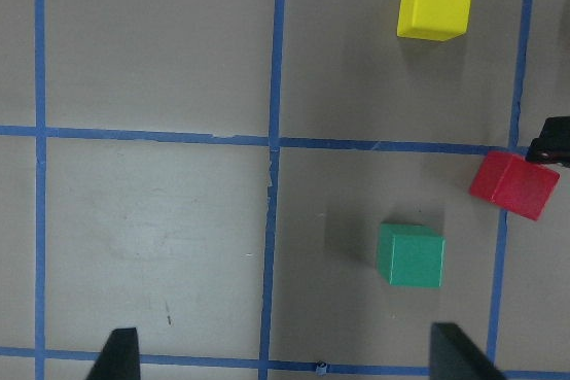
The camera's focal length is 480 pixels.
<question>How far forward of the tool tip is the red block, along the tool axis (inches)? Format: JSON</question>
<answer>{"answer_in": 11.2}</answer>
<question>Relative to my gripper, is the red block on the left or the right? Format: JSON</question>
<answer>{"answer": "right"}</answer>
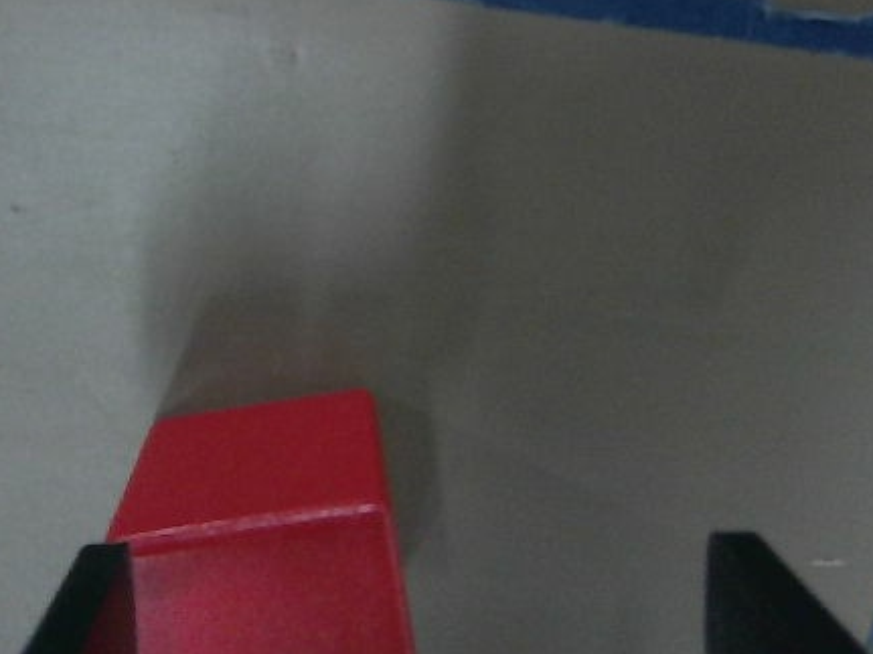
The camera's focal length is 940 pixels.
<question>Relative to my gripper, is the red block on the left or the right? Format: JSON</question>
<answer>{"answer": "left"}</answer>
